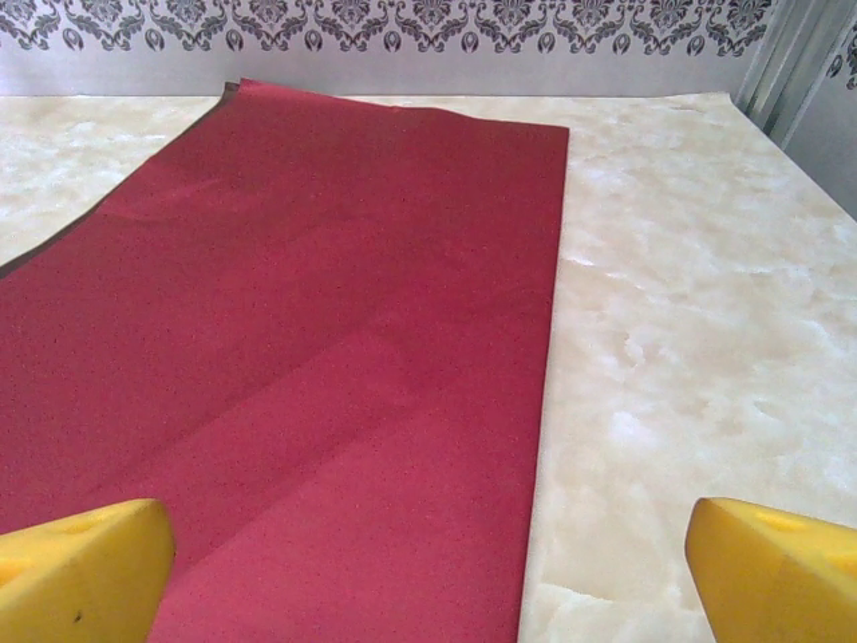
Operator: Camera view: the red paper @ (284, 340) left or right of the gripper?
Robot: Left, judging by the image.
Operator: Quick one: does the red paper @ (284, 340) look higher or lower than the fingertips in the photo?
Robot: In the photo, the red paper @ (284, 340) appears higher than the fingertips.
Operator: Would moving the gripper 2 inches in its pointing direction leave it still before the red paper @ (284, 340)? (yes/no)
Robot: Yes
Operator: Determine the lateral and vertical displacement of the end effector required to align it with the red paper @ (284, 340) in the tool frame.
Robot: Move 2.6 inches left and 1.5 inches down.
